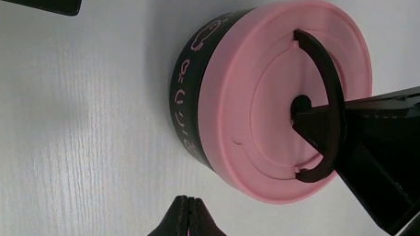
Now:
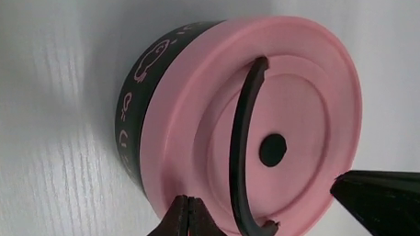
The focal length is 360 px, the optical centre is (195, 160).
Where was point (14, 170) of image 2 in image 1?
[90, 113]
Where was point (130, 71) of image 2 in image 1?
[188, 41]
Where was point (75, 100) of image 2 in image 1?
[144, 62]
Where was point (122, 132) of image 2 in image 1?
[179, 91]
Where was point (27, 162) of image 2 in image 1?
[101, 108]
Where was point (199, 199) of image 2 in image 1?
on the gripper
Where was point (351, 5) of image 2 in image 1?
[362, 14]
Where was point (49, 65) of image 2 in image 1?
[128, 31]
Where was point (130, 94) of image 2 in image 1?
[188, 60]
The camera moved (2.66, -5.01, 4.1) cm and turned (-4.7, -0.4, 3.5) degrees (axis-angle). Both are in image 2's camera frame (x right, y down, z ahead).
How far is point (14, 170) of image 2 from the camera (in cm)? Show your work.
Same point in image 1: (90, 113)
Lens distortion: small
Corrected for the turn = (90, 113) rotated by (4.7, 0.4, -3.5) degrees = (88, 89)
Shift in y = 89 - 170 = -81 px
Pixels from centre = 89 - 160 = -71 px
Depth = (focal length * move down - pixels from centre * move ahead) / shift = (360 * (-5.01) - (-71) * 4.1) / (-81) = (-1803.6 - (-291.1)) / (-81) = -1512.5 / (-81) = 18.7 cm
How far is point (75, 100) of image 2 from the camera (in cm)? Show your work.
Same point in image 1: (144, 62)
Lens distortion: small
Corrected for the turn = (144, 62) rotated by (4.7, 0.4, -3.5) degrees = (138, 33)
Shift in y = 33 - 100 = -67 px
Pixels from centre = 33 - 160 = -127 px
Depth = (focal length * move down - pixels from centre * move ahead) / shift = (360 * (-5.01) - (-127) * 4.1) / (-67) = (-1803.6 - (-520.7)) / (-67) = -1282.9 / (-67) = 19.1 cm
